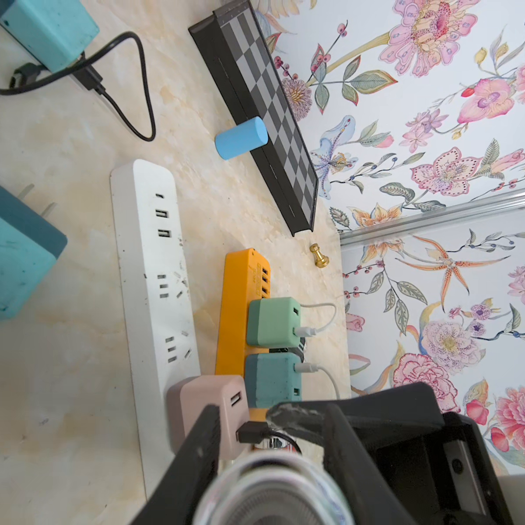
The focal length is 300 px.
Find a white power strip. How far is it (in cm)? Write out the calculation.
Position in the image: (147, 221)
Opposite edges: (126, 330), (193, 323)
Size in pixels = √((193 − 126)² + (330 − 323)²) = 67 px
Physical size ≈ 4.5 cm
Depth = focal length × physical size / size in pixels = 300 × 4.5 / 67 = 20.1 cm
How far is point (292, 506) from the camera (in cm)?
7.0
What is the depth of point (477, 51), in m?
0.508
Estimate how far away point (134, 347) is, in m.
0.199
